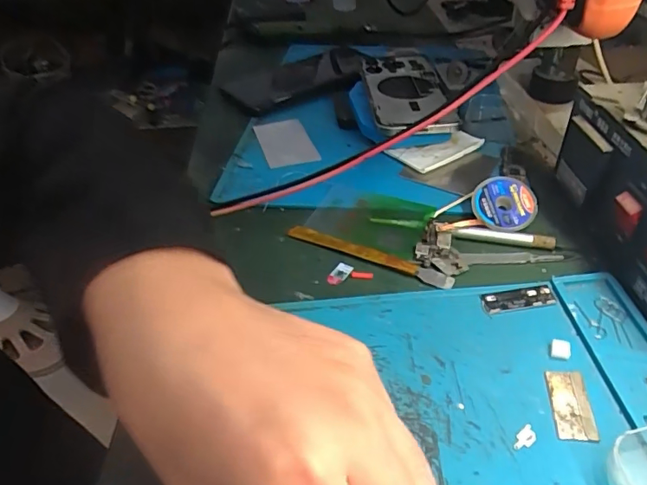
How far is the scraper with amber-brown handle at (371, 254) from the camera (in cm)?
33.4
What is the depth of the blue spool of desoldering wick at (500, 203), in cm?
36.1
